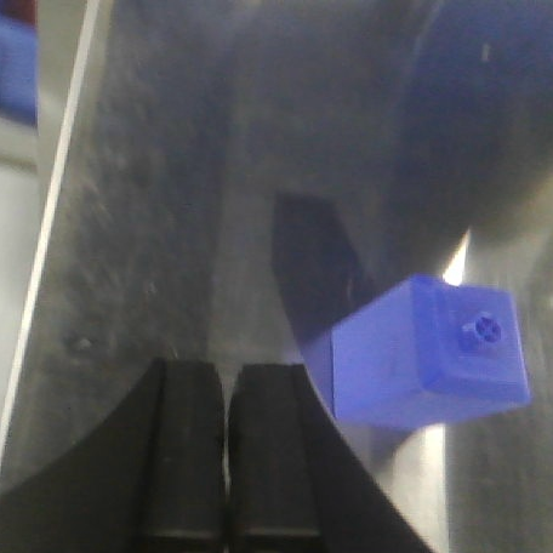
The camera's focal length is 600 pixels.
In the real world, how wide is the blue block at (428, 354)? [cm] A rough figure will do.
Around 8cm across.
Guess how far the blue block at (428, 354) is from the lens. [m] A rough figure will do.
The depth is 0.21m.
